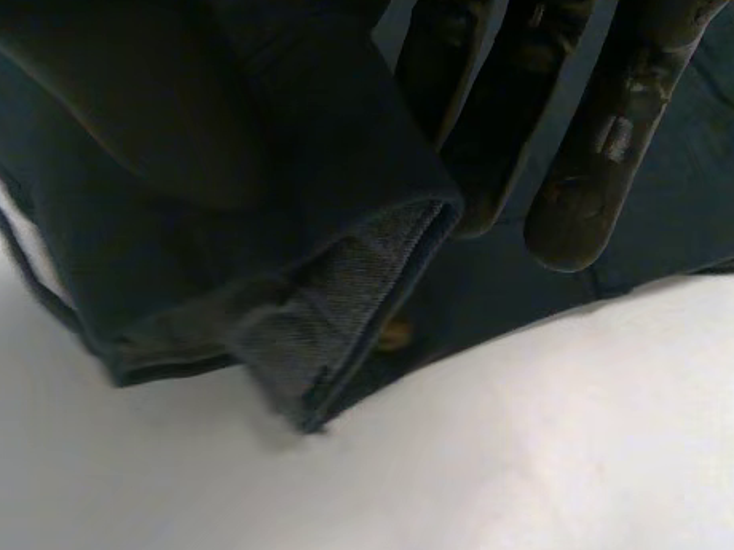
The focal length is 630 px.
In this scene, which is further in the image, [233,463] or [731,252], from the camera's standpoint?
[731,252]

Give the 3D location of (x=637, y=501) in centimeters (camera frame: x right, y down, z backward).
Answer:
(9.5, 7.9, -22.2)

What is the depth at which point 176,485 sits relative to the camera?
15.1cm

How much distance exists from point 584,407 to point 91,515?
6.36 inches

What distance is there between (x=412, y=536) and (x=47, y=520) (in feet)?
0.303

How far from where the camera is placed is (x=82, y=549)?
13.8 cm

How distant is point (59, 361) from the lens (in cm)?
14.8

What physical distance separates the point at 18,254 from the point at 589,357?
0.621 feet

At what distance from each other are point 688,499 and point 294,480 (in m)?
0.159

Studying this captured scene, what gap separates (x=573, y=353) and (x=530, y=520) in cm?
6.4

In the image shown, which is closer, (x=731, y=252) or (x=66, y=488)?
(x=66, y=488)

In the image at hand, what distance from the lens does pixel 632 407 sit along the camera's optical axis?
0.236 m

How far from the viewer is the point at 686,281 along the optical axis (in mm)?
283

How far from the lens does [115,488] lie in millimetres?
145

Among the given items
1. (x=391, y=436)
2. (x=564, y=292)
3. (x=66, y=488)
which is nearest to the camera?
(x=66, y=488)

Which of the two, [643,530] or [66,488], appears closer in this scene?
[66,488]

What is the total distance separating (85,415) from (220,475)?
0.035 m

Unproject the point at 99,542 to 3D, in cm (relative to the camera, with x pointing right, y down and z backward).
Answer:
(-5.9, 5.9, -14.0)

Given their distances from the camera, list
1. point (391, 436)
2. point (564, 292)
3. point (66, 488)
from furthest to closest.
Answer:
point (564, 292) > point (391, 436) > point (66, 488)

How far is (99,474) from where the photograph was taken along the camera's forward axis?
0.145m

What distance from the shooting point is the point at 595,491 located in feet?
0.700

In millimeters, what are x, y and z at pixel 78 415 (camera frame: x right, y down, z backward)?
(-66, 32, -146)

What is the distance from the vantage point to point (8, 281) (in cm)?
14.8
